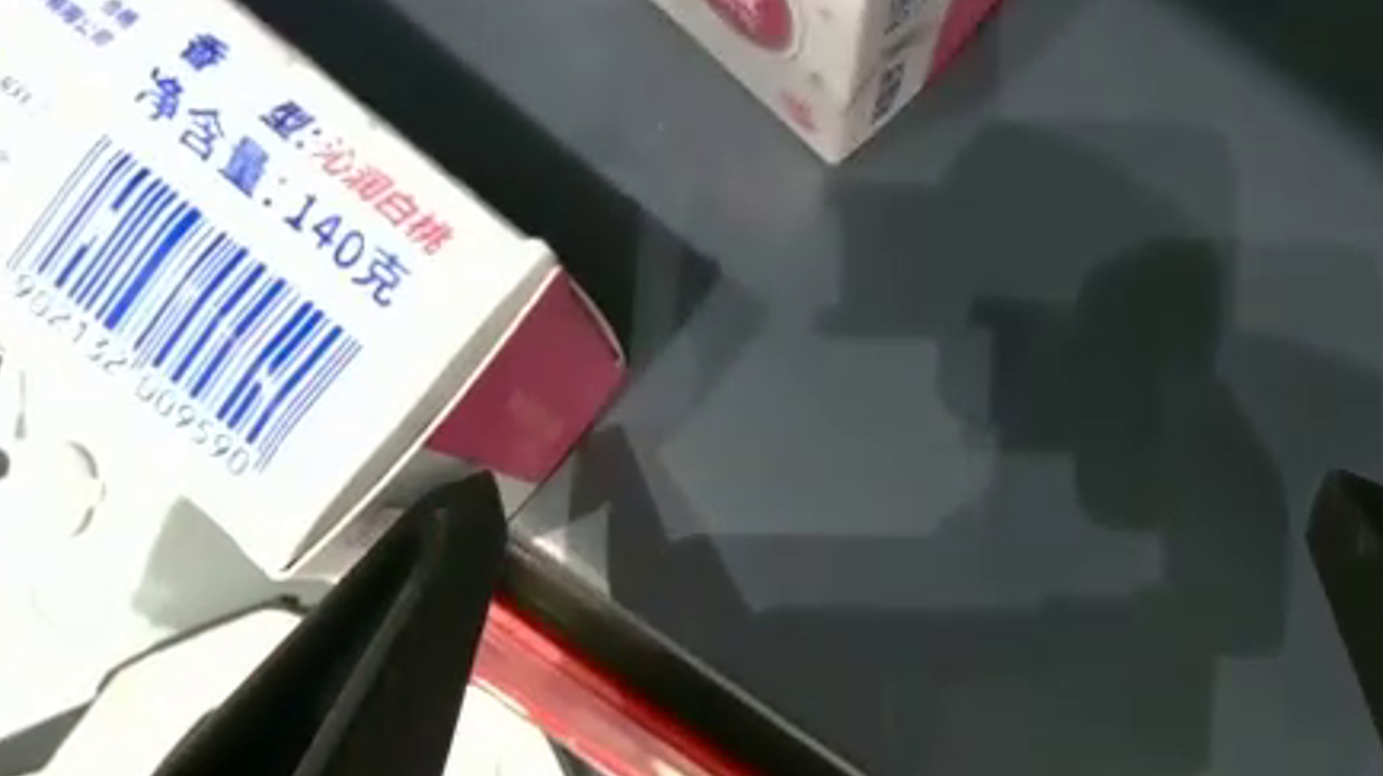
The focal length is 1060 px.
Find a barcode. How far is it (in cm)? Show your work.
Location: (190, 301)
Opposite edges: (132, 363), (234, 240)
Size in the image = sqrt((234 - 132)^2 + (363 - 240)^2) = 160 px
Physical size ≈ 1.6 cm
Depth = focal length * physical size / size in the image = 1060 * 1.6 / 160 = 10.6 cm
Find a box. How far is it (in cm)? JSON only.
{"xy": [835, 39], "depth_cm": 13.5}
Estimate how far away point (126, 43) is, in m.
0.106
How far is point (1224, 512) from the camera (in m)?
0.167
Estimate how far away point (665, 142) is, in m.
0.168
